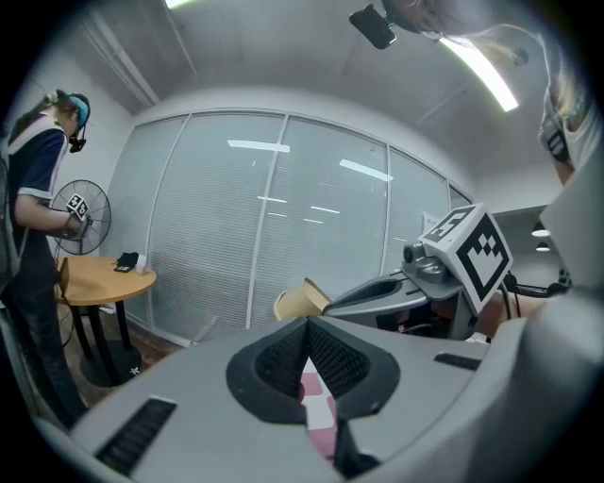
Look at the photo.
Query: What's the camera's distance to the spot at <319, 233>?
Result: It's 112.3 centimetres away.
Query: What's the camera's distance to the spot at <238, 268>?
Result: It's 104.0 centimetres away.
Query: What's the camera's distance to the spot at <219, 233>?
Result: It's 102.9 centimetres away.
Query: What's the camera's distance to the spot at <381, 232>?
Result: It's 119.1 centimetres away.
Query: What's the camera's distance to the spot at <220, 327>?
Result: It's 100.5 centimetres away.
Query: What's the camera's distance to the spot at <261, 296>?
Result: It's 105.6 centimetres away.
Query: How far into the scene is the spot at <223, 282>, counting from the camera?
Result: 102.3 centimetres from the camera.
